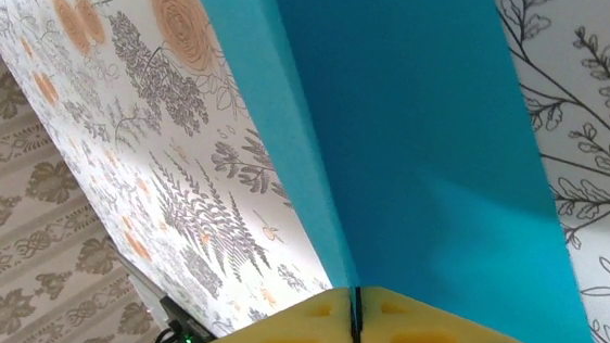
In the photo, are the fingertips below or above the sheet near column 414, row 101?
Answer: below
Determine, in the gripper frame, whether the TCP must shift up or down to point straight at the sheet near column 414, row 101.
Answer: up
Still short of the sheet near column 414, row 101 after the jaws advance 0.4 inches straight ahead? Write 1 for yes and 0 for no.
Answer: 1
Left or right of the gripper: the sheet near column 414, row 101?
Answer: right
